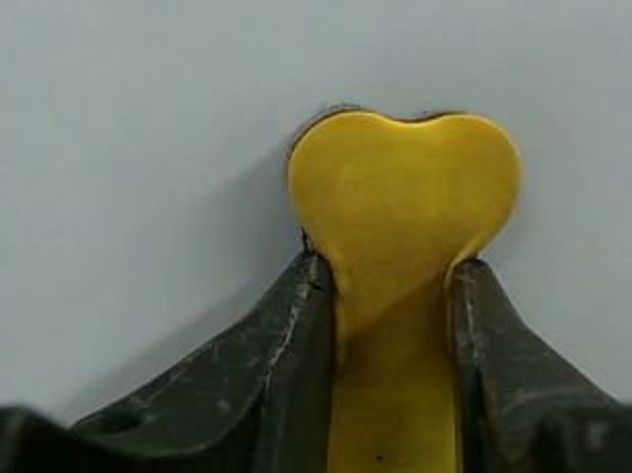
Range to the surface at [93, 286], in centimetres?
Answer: 14.9 centimetres.
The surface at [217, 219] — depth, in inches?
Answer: 5.8 inches.
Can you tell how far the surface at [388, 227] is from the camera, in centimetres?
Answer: 13.4 centimetres.
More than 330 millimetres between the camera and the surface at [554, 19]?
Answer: Nope.
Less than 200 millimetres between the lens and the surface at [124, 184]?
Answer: Yep.
